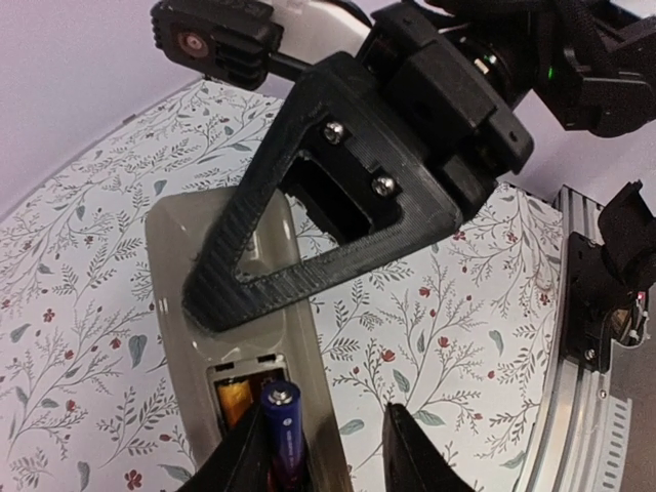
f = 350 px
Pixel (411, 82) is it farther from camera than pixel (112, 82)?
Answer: Nope.
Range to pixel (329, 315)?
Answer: Roughly 12.7 inches.
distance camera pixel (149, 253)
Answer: 4.0 inches from the camera.
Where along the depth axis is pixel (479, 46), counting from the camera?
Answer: Somewhere near 5.1 inches.
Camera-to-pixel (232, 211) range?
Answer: Estimated at 3.7 inches.
